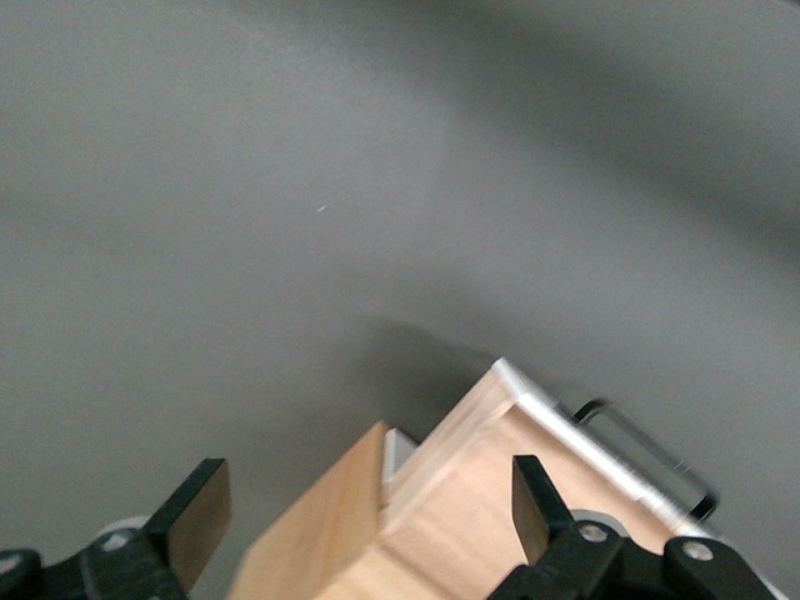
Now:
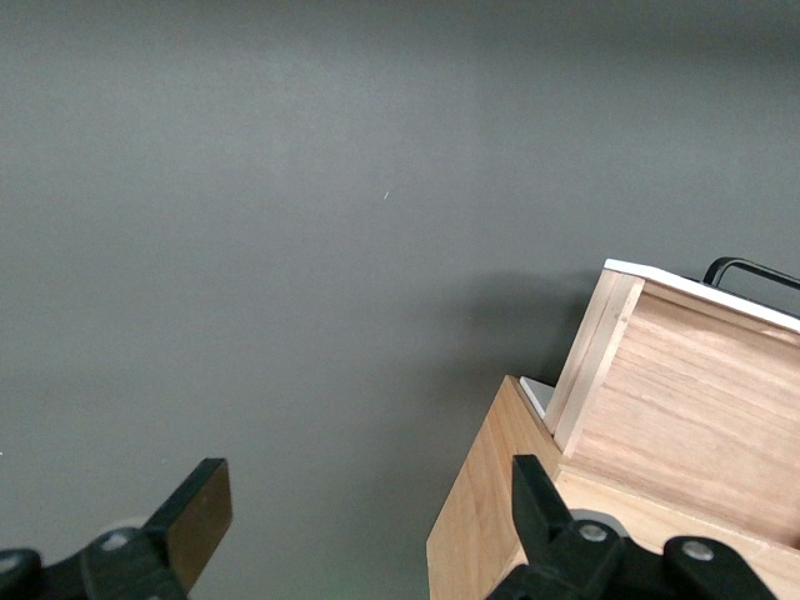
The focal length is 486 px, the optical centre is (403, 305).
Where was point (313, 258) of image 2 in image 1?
[227, 241]
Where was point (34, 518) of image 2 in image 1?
out of view
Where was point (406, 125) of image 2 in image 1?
[366, 148]
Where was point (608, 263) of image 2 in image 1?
[496, 364]
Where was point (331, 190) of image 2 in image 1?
[269, 182]
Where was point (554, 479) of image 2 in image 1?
[358, 557]
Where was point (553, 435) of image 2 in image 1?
[383, 507]
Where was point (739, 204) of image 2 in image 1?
[649, 343]
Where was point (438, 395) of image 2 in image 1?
[307, 416]
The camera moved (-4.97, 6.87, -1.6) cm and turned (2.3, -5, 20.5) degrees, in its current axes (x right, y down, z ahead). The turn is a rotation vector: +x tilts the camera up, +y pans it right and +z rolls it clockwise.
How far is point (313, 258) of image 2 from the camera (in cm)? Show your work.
Same point in image 1: (227, 241)
Lens distortion: small
With the camera's turn undone = (227, 241) rotated by (-2.3, 5, -20.5) degrees = (266, 318)
Parallax in y = 318 - 258 = 60 px
Pixels from centre = 318 - 305 = 13 px
Depth = (focal length * move down - pixels from centre * move ahead) / parallax = (486 * 6.87 - 13 * (-1.6)) / 60 = (3338.82 - (-20.8)) / 60 = 3359.62 / 60 = 56.0 cm
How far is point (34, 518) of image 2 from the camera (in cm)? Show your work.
Same point in image 1: out of view, so can't triangulate
Depth by eye ≈ 63.8 cm
